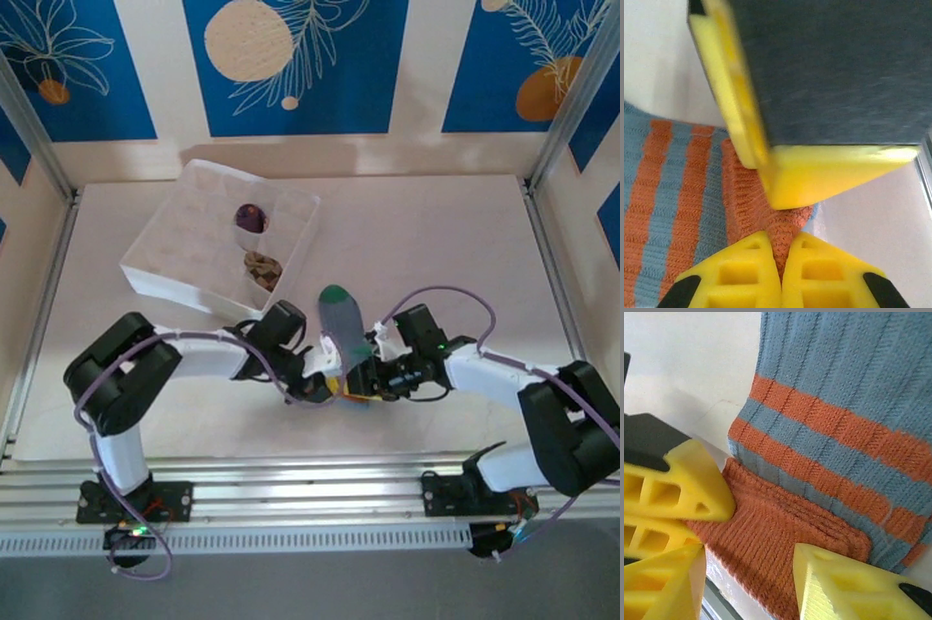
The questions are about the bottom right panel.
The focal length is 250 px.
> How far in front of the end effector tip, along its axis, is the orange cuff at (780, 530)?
0.6 centimeters
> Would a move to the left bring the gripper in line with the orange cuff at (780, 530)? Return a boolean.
false
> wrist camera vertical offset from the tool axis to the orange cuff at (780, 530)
0.7 centimeters up
